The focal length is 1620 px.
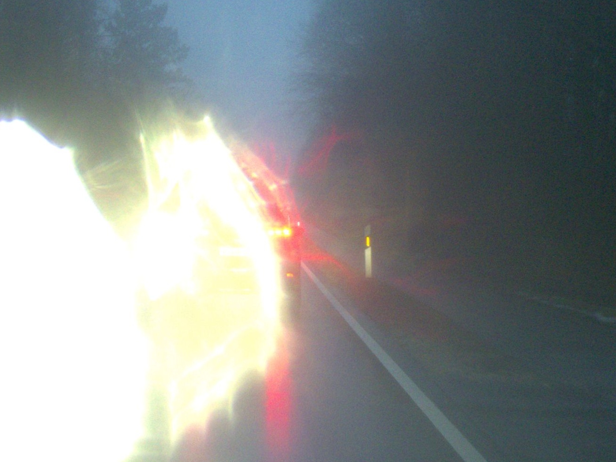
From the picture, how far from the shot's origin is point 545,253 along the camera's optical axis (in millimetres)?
47627

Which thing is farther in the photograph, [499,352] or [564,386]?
[499,352]

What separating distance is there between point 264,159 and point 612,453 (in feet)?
39.1

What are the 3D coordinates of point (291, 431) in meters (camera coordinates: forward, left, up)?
(21.47, 0.22, -2.64)

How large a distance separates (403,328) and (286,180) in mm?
3016

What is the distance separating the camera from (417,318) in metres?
22.6

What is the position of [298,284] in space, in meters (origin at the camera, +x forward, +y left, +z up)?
(21.53, 0.13, -0.70)

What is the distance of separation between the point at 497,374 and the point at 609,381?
1.31 meters

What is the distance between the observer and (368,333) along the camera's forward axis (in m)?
19.4

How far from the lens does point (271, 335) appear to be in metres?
21.6

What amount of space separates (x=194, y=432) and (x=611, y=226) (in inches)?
699

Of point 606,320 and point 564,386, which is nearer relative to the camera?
point 564,386

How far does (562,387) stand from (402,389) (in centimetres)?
143

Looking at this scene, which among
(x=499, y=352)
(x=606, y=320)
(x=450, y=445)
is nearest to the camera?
(x=450, y=445)

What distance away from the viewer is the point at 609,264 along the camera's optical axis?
40.4 meters

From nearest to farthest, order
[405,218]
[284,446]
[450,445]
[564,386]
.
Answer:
[450,445] → [564,386] → [284,446] → [405,218]

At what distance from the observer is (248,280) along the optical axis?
70.4ft

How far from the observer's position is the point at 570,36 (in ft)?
140

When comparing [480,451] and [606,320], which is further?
[606,320]

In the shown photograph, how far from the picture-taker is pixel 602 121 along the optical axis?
43099 millimetres

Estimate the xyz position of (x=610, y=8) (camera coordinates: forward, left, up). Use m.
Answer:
(38.86, -7.22, 5.28)

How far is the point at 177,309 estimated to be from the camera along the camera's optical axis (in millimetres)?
21482

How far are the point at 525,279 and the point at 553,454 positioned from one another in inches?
1487
